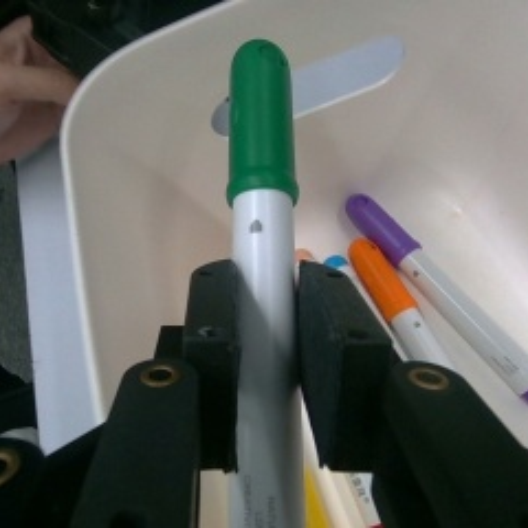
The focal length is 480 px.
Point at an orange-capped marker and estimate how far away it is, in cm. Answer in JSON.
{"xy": [381, 280], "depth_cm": 23.9}
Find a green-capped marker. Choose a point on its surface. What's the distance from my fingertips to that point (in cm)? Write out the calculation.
Where the fingertips would meet: pixel (255, 292), depth ≈ 11.2 cm
Green-capped marker: pixel (260, 91), depth ≈ 12.2 cm
Forward = object depth - fingertip depth = 12.2 - 11.2 = 1.0 cm
Right of the fingertips ≈ 0.2 cm
Down from the fingertips ≈ -5.1 cm
Total distance = sqrt(forward^2 + right^2 + down^2) = sqrt(1.0^2 + 0.2^2 + (-5.1)^2) = 5.2 cm
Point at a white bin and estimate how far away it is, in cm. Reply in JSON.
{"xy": [511, 146], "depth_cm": 22.0}
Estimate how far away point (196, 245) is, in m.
0.24
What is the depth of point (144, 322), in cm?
15.8
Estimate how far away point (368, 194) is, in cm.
26.3
